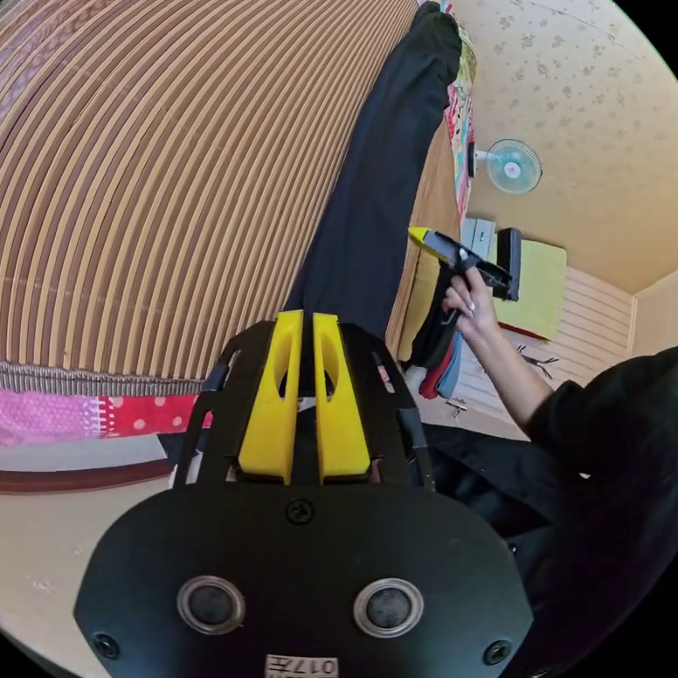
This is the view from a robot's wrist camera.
Question: I need to know: is point (x=476, y=223) over 130 centimetres from the camera?
Answer: yes

Question: Depth to point (x=442, y=379), please. A rough figure will do.
Answer: 87 centimetres

Question: Pick the farther one: point (x=505, y=173) or point (x=338, y=119).
Answer: point (x=505, y=173)

Question: Point (x=331, y=173) from point (x=476, y=223), distance? A rough figure will do.
Answer: 270 centimetres

Question: what depth is point (x=526, y=245) at
A rough figure will do.
Answer: 212 centimetres

Question: which of point (x=331, y=173) and point (x=482, y=131) does the camera see from farther away
Answer: point (x=482, y=131)

